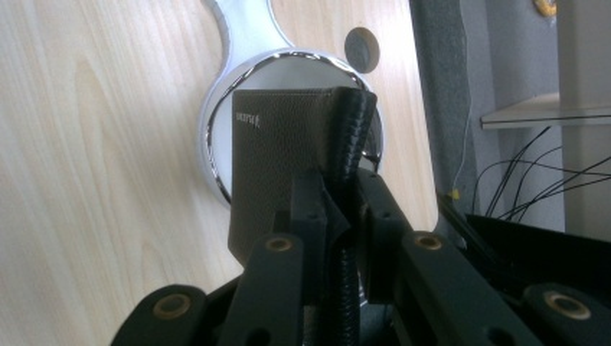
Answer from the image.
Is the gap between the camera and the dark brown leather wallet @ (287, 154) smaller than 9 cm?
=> No.
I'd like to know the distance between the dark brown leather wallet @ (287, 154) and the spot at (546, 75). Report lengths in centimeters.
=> 234.1 cm.
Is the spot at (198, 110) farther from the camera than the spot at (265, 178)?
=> Yes.
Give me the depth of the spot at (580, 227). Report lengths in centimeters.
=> 133.8 cm.
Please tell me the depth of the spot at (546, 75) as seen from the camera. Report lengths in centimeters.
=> 186.7 cm.
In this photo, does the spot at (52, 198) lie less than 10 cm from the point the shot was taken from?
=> No.
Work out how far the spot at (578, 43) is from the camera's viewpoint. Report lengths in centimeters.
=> 118.6 cm.
